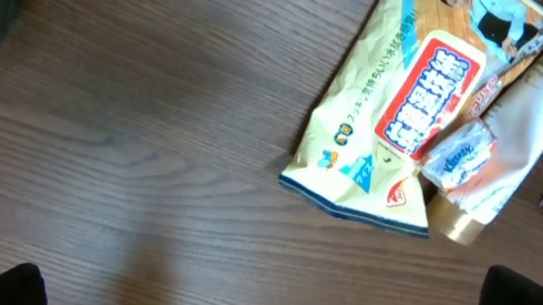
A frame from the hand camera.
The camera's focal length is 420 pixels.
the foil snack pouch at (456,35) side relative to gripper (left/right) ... right
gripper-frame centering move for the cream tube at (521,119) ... 0.21 m to the right, 0.06 m down
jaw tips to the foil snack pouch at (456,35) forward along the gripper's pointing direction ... 0.26 m
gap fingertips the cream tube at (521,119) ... 0.32 m
